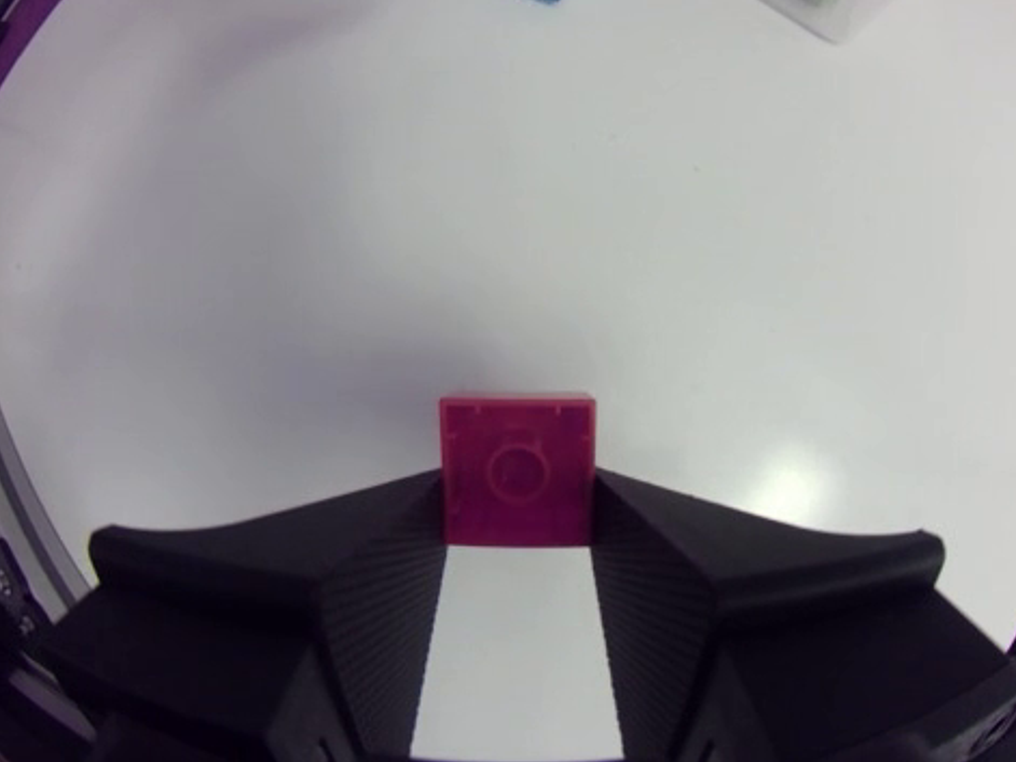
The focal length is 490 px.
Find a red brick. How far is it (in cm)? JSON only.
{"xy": [520, 467], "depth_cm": 9.5}
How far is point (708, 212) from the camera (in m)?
0.162
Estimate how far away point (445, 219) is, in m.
0.166
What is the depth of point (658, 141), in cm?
16.6
